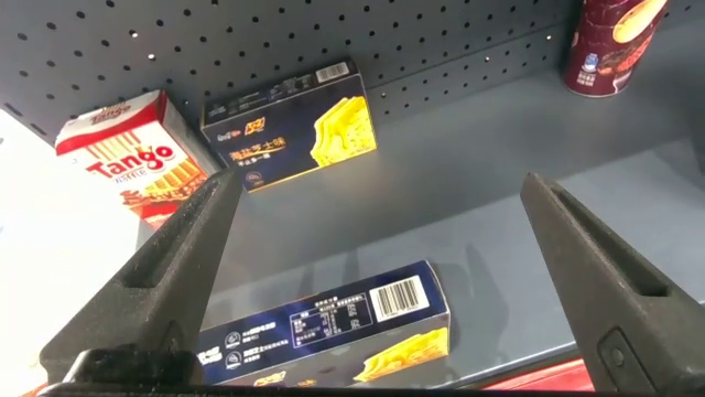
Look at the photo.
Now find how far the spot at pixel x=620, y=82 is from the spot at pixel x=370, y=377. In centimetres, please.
39.6 centimetres

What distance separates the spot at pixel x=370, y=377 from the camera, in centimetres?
28.1 centimetres

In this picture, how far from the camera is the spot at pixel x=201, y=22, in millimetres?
319 millimetres

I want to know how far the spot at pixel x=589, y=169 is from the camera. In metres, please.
0.362 metres

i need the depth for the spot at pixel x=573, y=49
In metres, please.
0.394 metres

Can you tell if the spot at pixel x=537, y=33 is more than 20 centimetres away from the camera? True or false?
true

